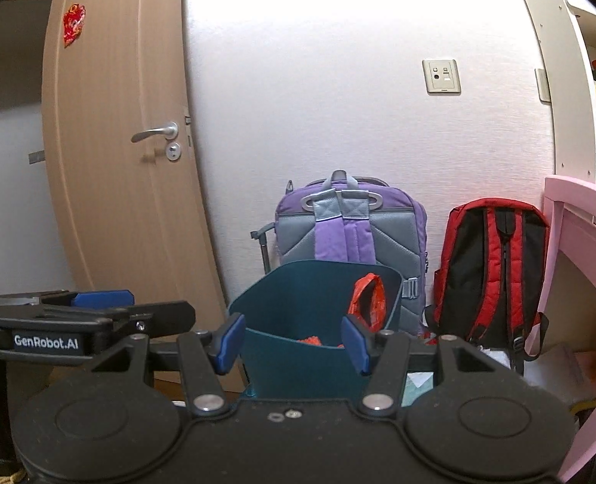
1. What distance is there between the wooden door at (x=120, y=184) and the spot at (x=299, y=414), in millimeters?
My estimate is 980 millimeters.
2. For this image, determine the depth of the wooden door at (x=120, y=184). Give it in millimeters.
Somewhere near 802 millimeters.
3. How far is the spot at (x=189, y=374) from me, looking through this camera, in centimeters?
Estimated at 6.6 centimeters.
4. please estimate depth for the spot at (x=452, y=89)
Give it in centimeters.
I'd say 50.8 centimeters.
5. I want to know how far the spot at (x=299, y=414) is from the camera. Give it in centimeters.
Depth: 5.3 centimeters.
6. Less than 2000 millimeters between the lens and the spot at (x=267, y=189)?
yes
